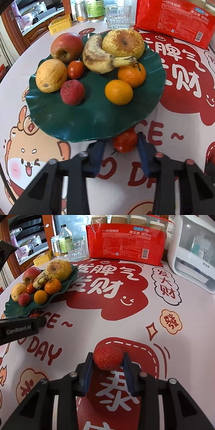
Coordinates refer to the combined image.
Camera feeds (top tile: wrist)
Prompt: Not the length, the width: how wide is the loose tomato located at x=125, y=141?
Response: 2.9 cm.

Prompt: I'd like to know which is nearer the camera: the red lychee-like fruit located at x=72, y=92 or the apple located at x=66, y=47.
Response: The red lychee-like fruit.

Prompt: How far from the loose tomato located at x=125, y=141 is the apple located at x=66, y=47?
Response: 17.4 cm.

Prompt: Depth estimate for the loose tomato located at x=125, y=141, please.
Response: 10.7 cm.

